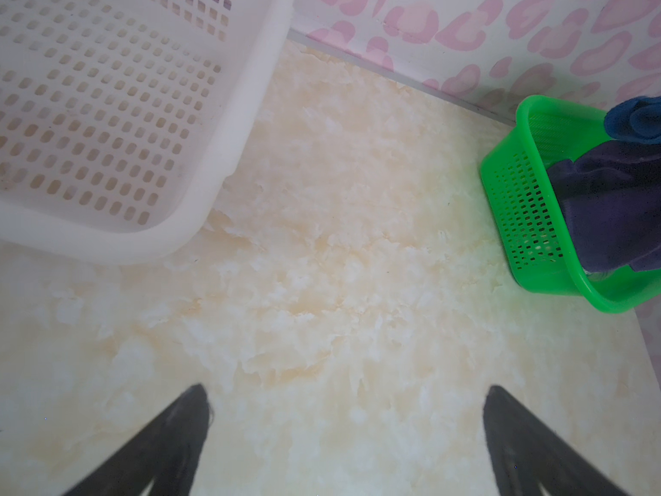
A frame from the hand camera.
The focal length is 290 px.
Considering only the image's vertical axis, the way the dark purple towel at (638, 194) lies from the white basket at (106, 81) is down.
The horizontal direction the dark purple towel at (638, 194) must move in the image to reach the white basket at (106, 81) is left.
